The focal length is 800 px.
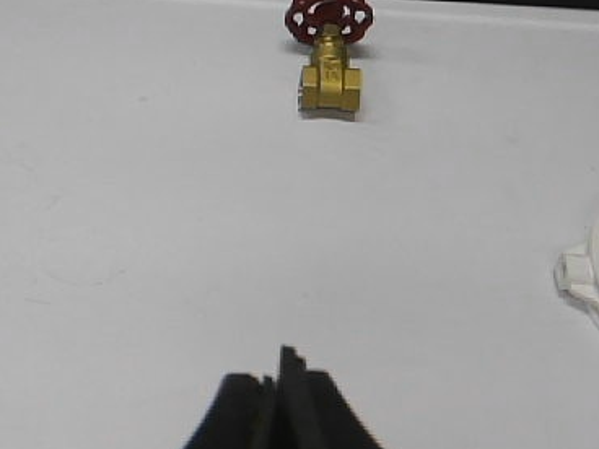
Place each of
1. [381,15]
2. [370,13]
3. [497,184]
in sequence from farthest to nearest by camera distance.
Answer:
[381,15] → [370,13] → [497,184]

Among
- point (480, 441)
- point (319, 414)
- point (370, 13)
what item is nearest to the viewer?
point (319, 414)

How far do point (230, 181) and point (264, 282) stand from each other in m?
0.07

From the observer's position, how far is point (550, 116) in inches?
19.04

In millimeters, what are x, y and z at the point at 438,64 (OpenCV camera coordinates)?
(87, -100, 507)

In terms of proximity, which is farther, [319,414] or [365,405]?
[365,405]

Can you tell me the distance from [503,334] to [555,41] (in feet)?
0.79

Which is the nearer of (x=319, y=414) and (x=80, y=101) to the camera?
(x=319, y=414)

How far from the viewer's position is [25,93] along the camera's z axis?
45.4cm

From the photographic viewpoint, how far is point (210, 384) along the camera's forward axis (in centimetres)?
34.6

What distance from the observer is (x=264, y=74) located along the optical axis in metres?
0.49

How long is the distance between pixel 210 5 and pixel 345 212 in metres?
0.19

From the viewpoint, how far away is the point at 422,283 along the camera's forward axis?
0.39 m

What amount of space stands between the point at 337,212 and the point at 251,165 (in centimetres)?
5.5

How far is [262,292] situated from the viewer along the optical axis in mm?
380

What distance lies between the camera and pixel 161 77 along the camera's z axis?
47.5 centimetres

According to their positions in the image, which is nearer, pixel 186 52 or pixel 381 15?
pixel 186 52

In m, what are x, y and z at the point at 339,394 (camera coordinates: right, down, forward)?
(0.006, 0.024, 0.112)

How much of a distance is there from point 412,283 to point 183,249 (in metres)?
0.11

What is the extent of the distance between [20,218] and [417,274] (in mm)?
199

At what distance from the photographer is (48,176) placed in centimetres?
41.5

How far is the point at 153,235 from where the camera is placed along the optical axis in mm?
396

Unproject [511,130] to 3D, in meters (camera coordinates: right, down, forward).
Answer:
(0.124, -0.054, 0.473)
